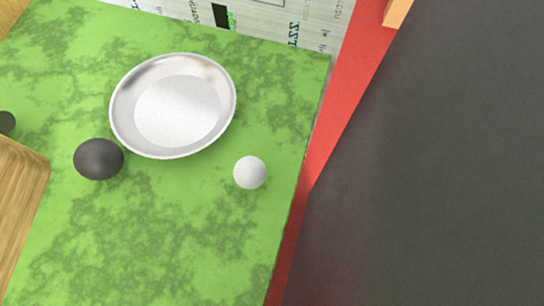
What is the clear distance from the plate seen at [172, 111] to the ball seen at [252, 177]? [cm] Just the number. 4.6
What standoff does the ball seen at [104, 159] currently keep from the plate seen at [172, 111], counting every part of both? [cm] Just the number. 0.5
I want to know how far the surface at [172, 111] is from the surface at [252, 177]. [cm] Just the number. 17.6
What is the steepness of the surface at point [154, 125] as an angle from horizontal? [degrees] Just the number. 0
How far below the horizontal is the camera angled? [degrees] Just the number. 67
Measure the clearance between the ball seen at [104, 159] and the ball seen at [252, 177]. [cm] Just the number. 14.8
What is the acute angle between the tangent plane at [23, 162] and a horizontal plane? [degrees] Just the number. 90
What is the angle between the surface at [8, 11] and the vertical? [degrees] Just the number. 0
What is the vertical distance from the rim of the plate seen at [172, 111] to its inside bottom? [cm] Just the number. 2.1
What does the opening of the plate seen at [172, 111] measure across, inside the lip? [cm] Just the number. 17.7
